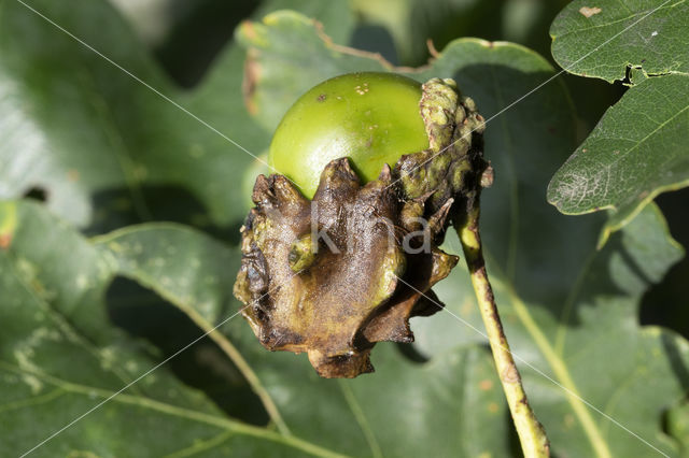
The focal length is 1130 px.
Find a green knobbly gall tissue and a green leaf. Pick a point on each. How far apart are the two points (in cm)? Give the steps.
Green knobbly gall tissue: pixel (357, 215), depth ≈ 9.5 cm
Green leaf: pixel (630, 155), depth ≈ 9.4 cm
Difference in the image plane ≈ 2.3 cm
Depth difference = 9.5 - 9.4 = 0.1 cm
Distance = √(difference in the image plane² + depth difference²) = √(2.3² + 0.1²) = 2.3 cm
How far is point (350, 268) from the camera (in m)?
0.094
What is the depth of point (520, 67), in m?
0.112
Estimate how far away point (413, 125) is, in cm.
9.8
